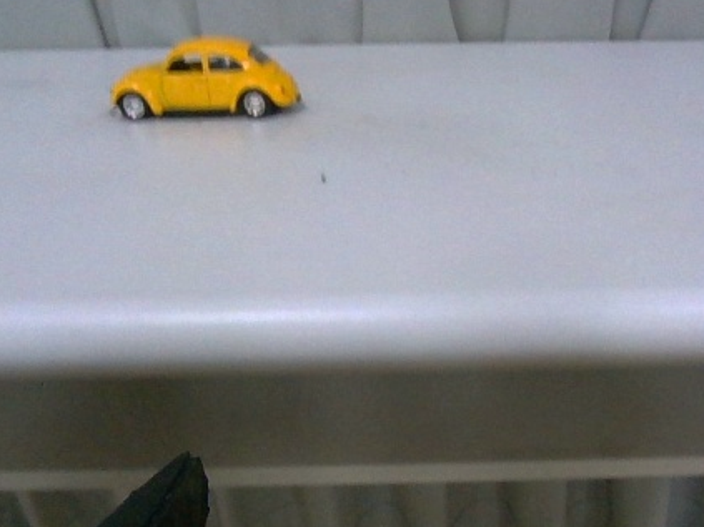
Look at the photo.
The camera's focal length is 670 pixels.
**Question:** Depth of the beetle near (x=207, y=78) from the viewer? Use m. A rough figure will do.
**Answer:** 0.44 m

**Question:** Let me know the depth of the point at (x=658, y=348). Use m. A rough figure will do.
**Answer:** 0.23 m

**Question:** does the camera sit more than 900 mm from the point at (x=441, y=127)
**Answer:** nope

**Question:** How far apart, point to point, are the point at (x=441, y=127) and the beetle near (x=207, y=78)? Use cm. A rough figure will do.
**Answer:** 15 cm

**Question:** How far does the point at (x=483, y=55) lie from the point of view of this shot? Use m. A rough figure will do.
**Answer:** 0.57 m

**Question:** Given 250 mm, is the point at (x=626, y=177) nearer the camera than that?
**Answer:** nope

